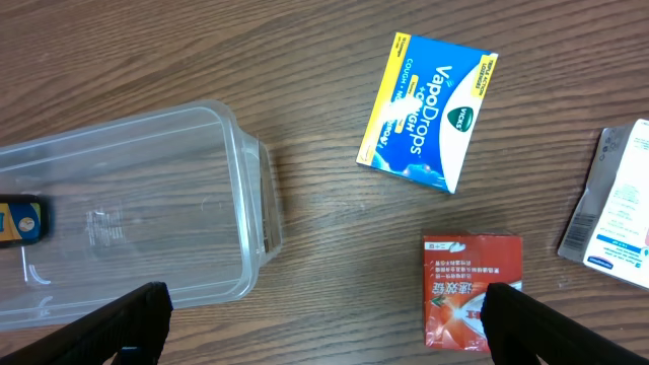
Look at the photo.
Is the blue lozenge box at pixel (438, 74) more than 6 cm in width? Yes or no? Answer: Yes
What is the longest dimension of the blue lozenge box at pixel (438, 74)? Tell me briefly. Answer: 11.2 cm.
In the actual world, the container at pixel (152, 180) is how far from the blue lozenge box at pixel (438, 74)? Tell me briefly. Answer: Approximately 28.8 cm.
